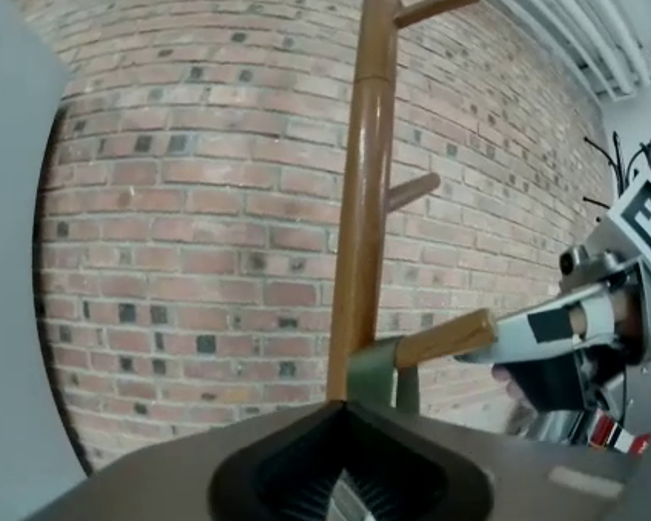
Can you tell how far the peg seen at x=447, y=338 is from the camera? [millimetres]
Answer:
It's about 97 millimetres away.
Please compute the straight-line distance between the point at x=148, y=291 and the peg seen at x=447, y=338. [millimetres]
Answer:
Close to 533 millimetres.
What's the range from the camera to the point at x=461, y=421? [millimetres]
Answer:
Its depth is about 618 millimetres.
